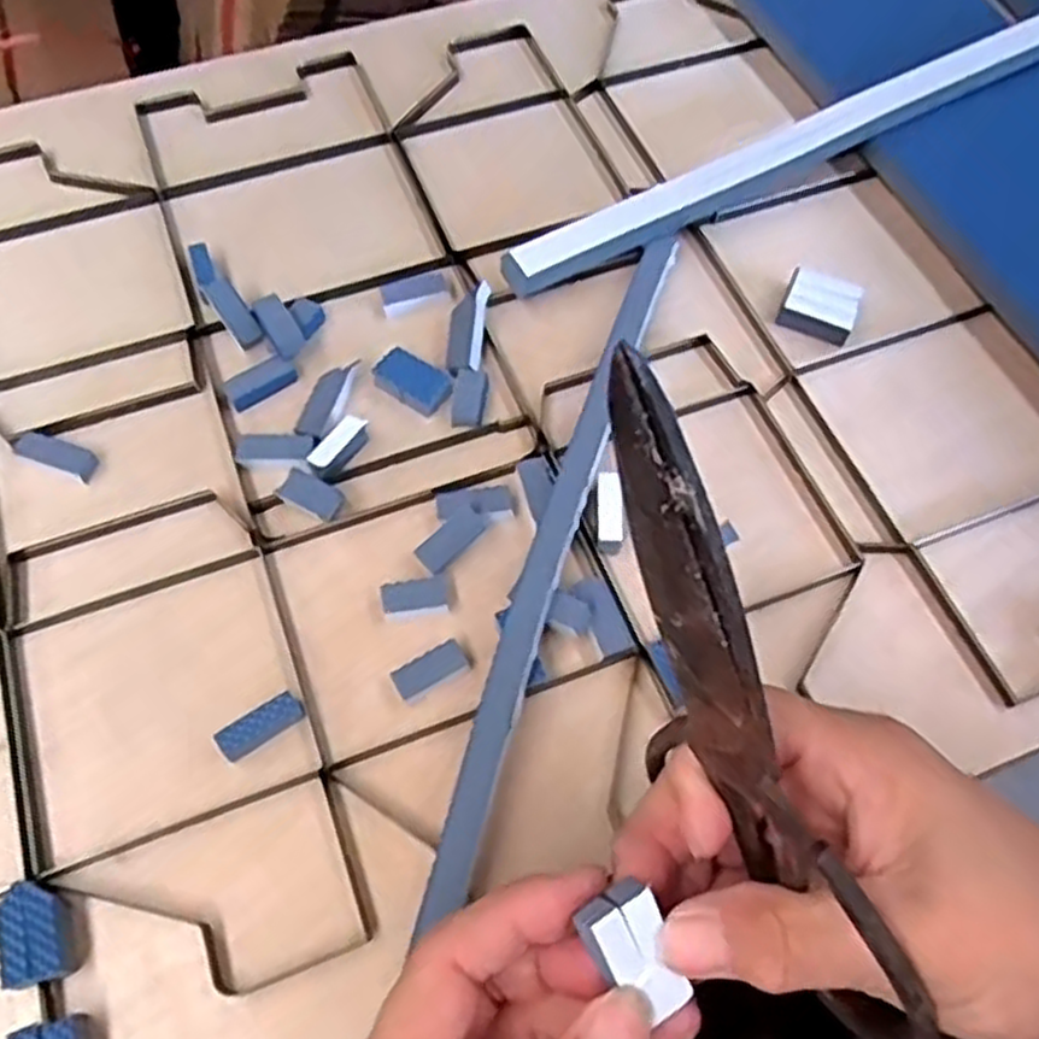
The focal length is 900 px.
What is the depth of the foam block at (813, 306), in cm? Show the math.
Endpoints: (784, 293), (856, 319)
True span ~ 3.3 cm
Apparent span = sqrt((856 - 784)**2 + (319 - 293)**2) = 77 px
Depth = focal length * true span / apparent span = 900 * 3.3 / 77 = 38.6 cm
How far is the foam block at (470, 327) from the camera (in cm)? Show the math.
Endpoints: (482, 281), (470, 370)
True span ~ 3.8 cm
Apparent span = sqrt((482 - 470)**2 + (370 - 281)**2) = 90 px
Depth = focal length * true span / apparent span = 900 * 3.8 / 90 = 38.0 cm
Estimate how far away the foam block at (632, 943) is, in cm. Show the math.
Endpoints: (603, 891), (676, 1013)
True span ~ 3.4 cm
Apparent span = sqrt((676 - 603)**2 + (1013 - 891)**2) = 142 px
Depth = focal length * true span / apparent span = 900 * 3.4 / 142 = 21.5 cm
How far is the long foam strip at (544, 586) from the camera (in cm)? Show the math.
Endpoints: (652, 244), (431, 927)
True span ~ 26.7 cm
Apparent span = sqrt((652 - 431)**2 + (927 - 244)**2) = 718 px
Depth = focal length * true span / apparent span = 900 * 26.7 / 718 = 33.5 cm
